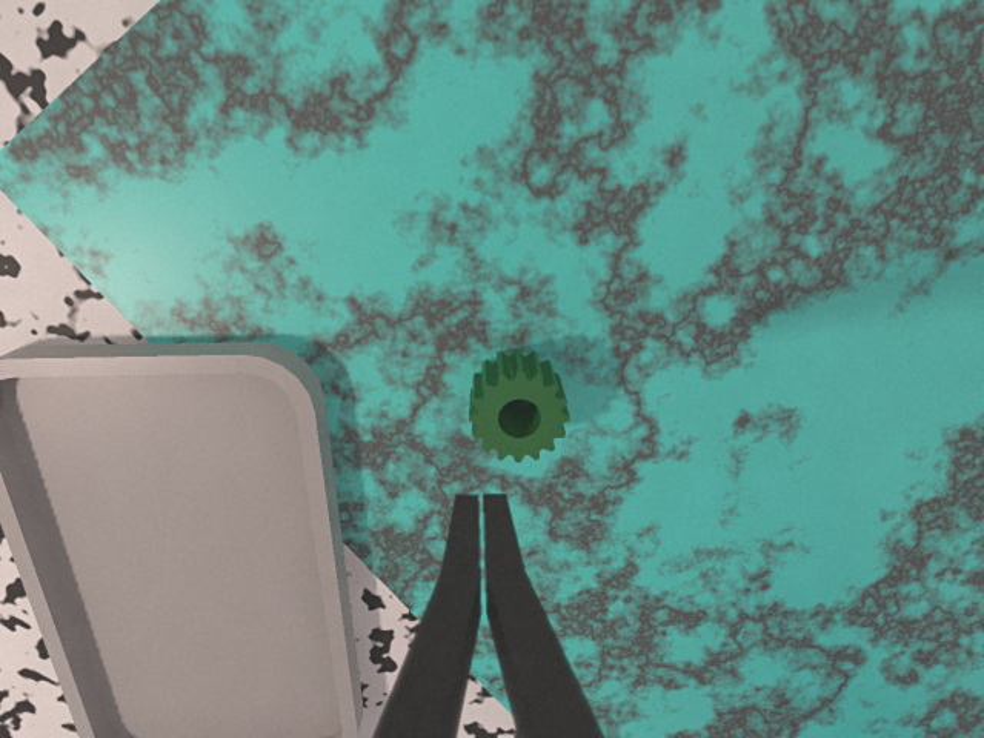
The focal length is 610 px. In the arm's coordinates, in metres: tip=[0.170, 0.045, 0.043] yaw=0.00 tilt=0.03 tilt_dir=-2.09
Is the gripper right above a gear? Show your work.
Gear: at (521, 422)
Spot straight below the gripper: (482, 371)
Offset right in the picture ≈ 0.014 m
Offset up in the picture ≈ -0.015 m
Picture right, in the arm's axes = (cos(yaw), sin(yaw)) = (cos(0.00), sin(0.00)) = (1.000, 0.000)
Picture up, in the arm's axes = (-sin(yaw), cos(yaw)) = (0.000, 1.000)
Move = offset right * picture right + offset up * picture up = 0.014 * (1.000, 0.000) + (-0.015) * (0.000, 1.000) = (0.014, -0.015) m
Goal = tip + move = (0.170, 0.045) + (0.014, -0.015) = (0.184, 0.030) m
Length of the move = sqrt(0.014^2 + (-0.015)^2) = 0.021 m
Lined up (within 0.02 m)? 0.021 >= 0.02, so no
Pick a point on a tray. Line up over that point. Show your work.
Tray: at (180, 538)
Spot straight below the gripper: (482, 371)
Offset right in the picture ≈ -0.117 m
Offset up in the picture ≈ -0.065 m
Picture right, in the arm's axes = (cos(yaw), sin(yaw)) = (cos(0.00), sin(0.00)) = (1.000, 0.000)
Picture up, in the arm's axes = (-sin(yaw), cos(yaw)) = (0.000, 1.000)
Move = offset right * picture right + offset up * picture up = -0.117 * (1.000, 0.000) + (-0.065) * (0.000, 1.000) = (-0.117, -0.065) m
Goal = tip + move = (0.170, 0.045) + (-0.117, -0.065) = (0.053, -0.020) m
Length of the move = sqrt((-0.117)^2 + (-0.065)^2) = 0.134 m
Lined up already (within 0.02 m)? 0.134 >= 0.02, so no
